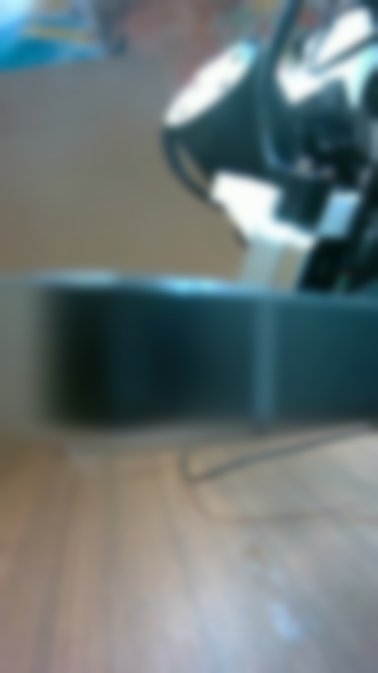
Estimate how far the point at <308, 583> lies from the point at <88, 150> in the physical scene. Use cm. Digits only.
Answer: 96.9
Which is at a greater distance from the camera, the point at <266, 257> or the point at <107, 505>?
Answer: point at <107, 505>
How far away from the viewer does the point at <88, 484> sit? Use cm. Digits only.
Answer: 46.5
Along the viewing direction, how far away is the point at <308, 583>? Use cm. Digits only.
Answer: 24.9
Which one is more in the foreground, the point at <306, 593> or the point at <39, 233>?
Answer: point at <306, 593>
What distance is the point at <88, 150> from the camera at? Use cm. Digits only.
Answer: 93.3
